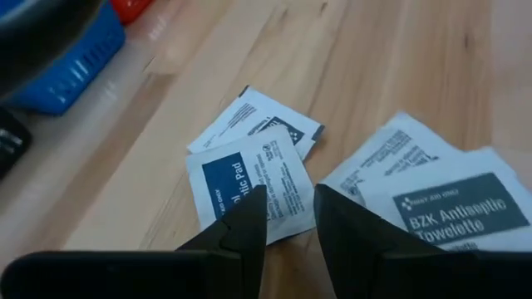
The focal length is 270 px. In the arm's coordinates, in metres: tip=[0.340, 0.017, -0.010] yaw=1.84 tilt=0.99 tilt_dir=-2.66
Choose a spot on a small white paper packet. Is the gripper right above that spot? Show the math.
Small white paper packet: at (457, 200)
Going straight down, the gripper lands at: (293, 200)
Gap right in the image ≈ 0.058 m
Gap up in the image ≈ -0.008 m
Image right, in the arm's axes = (cos(yaw), sin(yaw)) = (cos(1.84), sin(1.84)) = (-0.266, 0.964)
Image up, in the arm's axes = (-sin(yaw), cos(yaw)) = (-0.964, -0.266)
Move = gap right · image right + gap up · image up = 0.058 · (-0.266, 0.964) + (-0.008) · (-0.964, -0.266) = (-0.008, 0.058) m
New position = tip + move = (0.340, 0.017) + (-0.008, 0.058) = (0.332, 0.075) m
Length of the move = √((-0.008)² + 0.058²) = 0.059 m
Lined up (within 0.02 m)? 0.059 ≥ 0.02, so no
